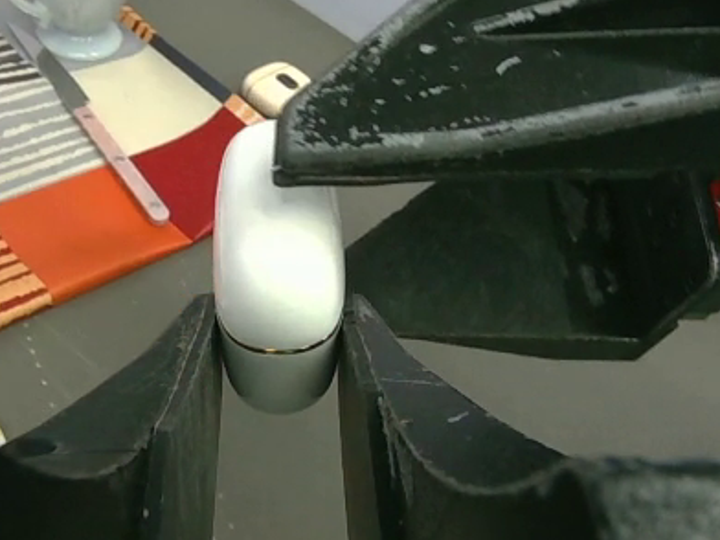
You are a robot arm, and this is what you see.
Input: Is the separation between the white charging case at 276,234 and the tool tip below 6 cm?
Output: Yes
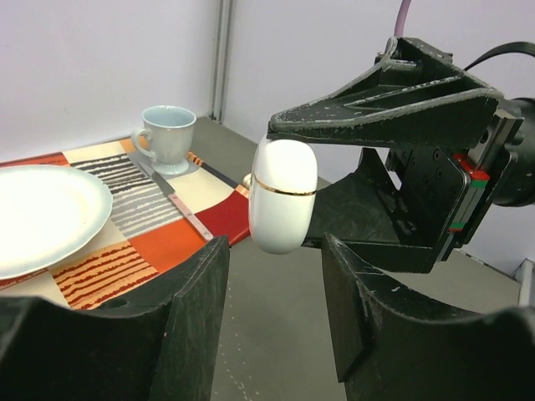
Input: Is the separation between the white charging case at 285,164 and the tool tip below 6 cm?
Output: Yes
